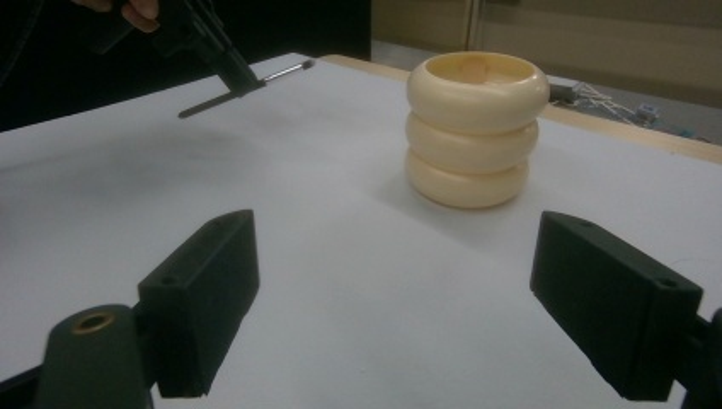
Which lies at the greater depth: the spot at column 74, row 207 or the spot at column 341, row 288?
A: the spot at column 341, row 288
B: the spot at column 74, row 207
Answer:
B
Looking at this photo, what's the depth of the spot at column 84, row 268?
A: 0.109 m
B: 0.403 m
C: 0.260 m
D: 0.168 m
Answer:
C
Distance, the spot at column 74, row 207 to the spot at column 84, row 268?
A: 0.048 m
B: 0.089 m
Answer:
B
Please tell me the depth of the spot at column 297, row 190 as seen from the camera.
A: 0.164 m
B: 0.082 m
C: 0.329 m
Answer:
C
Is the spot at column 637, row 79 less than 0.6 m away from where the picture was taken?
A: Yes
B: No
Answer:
B
